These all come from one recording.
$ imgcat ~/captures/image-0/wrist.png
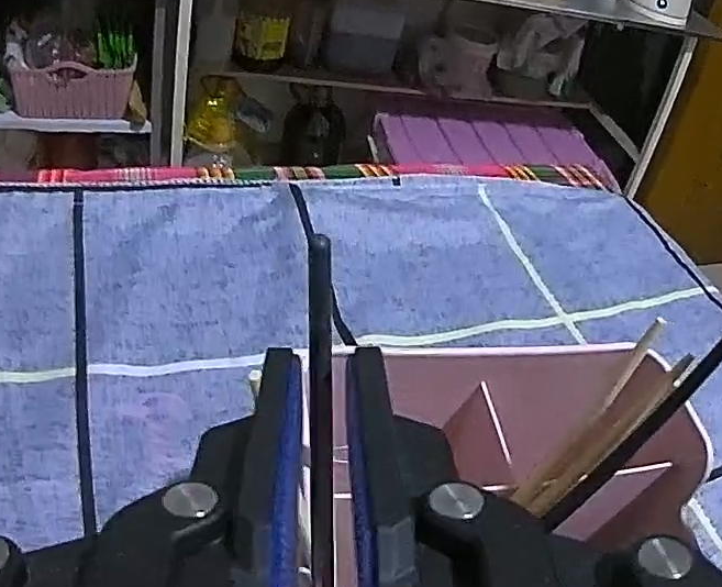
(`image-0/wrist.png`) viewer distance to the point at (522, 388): 25.8 cm
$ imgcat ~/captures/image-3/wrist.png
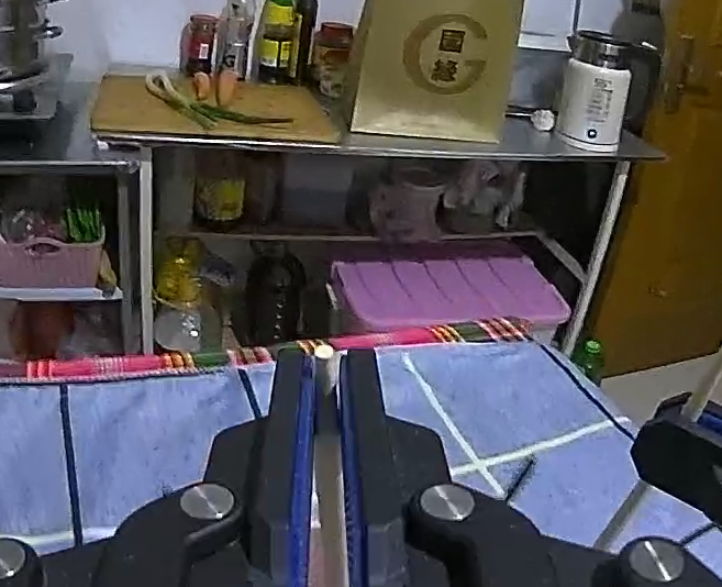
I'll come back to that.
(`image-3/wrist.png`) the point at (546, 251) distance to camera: 174.4 cm
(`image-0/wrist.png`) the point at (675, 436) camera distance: 23.9 cm
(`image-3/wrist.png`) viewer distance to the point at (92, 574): 7.1 cm
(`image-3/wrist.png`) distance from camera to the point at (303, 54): 146.4 cm
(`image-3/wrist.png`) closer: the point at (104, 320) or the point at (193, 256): the point at (104, 320)
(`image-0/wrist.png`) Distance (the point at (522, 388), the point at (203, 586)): 20.1 cm
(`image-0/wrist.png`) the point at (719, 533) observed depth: 34.9 cm
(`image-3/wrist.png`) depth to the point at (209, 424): 55.3 cm
